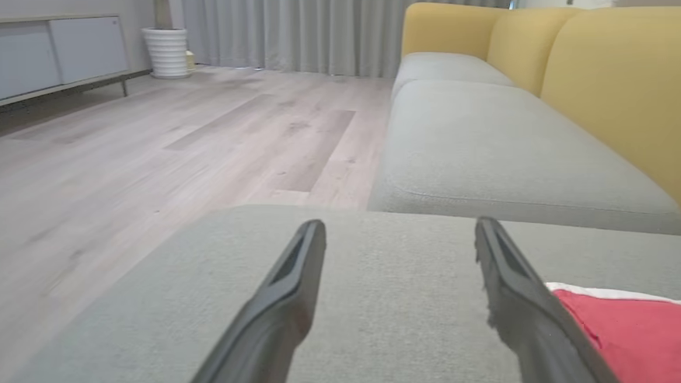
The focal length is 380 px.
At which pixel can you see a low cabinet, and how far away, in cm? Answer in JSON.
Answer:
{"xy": [0, 57], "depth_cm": 184.4}

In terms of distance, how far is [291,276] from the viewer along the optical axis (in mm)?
86

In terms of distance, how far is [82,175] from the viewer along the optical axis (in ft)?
5.012

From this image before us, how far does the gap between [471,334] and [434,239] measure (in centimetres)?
15.2

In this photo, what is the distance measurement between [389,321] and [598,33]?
120.9 centimetres

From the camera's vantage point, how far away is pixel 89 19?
2.275 metres

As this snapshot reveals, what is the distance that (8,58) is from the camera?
6.193ft

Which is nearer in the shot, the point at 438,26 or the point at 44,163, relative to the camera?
the point at 44,163

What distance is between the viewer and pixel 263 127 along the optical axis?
2.105 metres

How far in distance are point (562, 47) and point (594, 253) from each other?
123.1 cm

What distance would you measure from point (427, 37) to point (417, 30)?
94 millimetres

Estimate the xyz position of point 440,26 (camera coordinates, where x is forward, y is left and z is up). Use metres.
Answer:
(2.660, -0.714, 1.191)

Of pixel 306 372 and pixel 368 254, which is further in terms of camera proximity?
pixel 368 254

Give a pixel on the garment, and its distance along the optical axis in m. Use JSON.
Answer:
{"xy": [677, 360], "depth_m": 0.199}

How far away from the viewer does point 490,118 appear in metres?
0.939

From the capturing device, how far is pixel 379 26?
3594 millimetres

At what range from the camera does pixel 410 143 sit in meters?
0.808

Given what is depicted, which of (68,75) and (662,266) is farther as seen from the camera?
(68,75)

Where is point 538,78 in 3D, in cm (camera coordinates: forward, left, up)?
(153.7, -85.0, 49.3)
